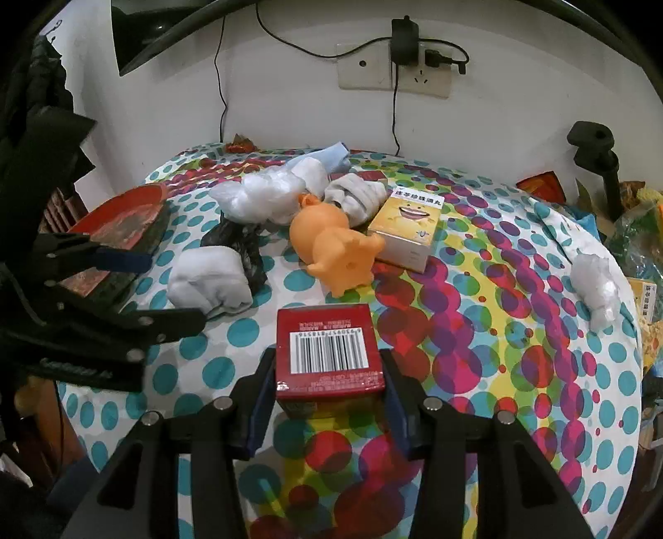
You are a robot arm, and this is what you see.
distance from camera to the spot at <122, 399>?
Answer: 0.136 m
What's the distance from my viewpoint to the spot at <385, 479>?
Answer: 0.104 m
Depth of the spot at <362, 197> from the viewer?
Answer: 0.224 m
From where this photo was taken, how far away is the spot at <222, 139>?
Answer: 0.478 m
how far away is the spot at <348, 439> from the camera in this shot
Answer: 0.121 m
